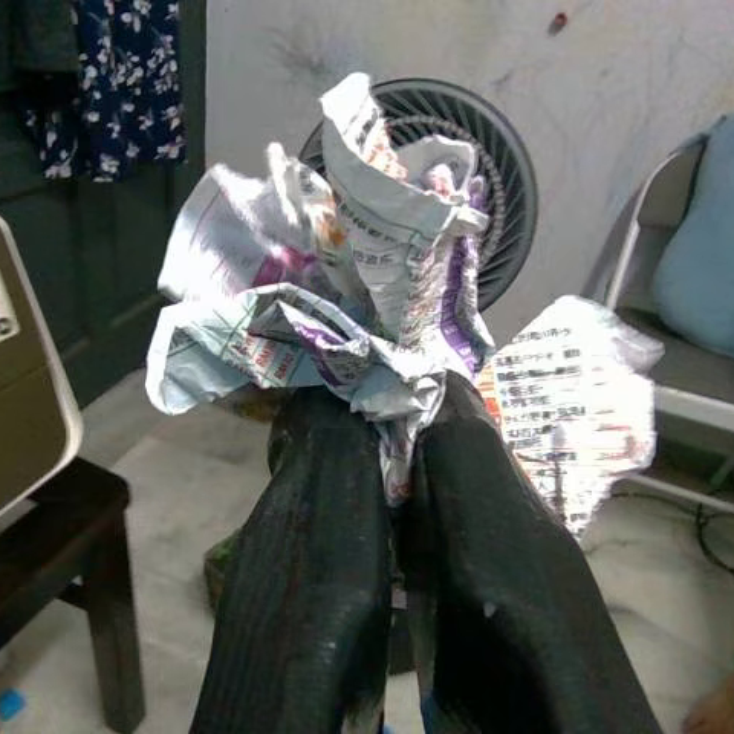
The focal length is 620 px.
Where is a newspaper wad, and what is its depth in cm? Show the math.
Position in the image: (568, 390)
Endpoints: (514, 338), (645, 467)
Apparent size = √((645 − 514)² + (467 − 338)²) = 184 px
Actual size ≈ 3.1 cm
Depth = focal length × actual size / apparent size = 620 × 3.1 / 184 = 10.4 cm
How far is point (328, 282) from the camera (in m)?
0.084
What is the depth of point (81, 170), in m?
1.035
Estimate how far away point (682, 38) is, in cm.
107.5
